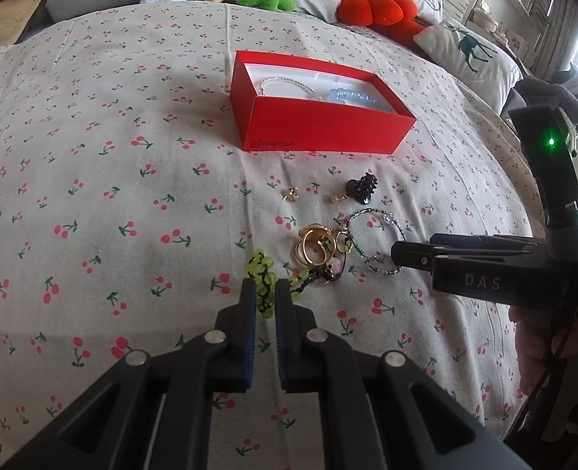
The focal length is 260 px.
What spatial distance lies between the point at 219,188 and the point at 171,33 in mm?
320

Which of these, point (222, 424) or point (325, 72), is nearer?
point (222, 424)

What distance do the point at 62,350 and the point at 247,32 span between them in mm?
467

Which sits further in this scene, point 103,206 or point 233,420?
point 103,206

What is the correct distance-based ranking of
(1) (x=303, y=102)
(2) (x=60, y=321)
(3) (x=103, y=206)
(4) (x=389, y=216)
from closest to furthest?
(2) (x=60, y=321), (3) (x=103, y=206), (1) (x=303, y=102), (4) (x=389, y=216)

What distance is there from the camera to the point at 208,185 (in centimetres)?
17.1

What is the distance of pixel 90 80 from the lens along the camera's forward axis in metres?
0.194

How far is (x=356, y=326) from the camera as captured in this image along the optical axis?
149 millimetres

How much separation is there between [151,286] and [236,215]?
0.239 ft

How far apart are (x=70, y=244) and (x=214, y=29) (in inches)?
15.24

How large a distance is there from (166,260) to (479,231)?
0.325 meters

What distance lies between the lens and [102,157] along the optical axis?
151 millimetres

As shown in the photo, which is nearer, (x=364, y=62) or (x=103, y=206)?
(x=103, y=206)

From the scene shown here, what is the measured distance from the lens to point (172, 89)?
21.7 cm

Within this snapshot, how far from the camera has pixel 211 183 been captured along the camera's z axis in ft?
0.567

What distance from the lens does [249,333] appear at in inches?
2.95

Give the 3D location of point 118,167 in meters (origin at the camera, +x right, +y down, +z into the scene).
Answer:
(-0.124, -0.049, 0.153)

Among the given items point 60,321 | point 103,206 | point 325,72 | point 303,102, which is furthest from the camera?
point 325,72

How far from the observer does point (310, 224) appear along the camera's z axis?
0.592 ft

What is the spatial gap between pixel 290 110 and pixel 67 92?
27.0 cm

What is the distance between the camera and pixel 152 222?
0.146 m

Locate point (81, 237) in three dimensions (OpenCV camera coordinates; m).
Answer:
(-0.130, 0.003, 0.123)

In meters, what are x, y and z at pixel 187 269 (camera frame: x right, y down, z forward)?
(-0.058, 0.020, 0.139)
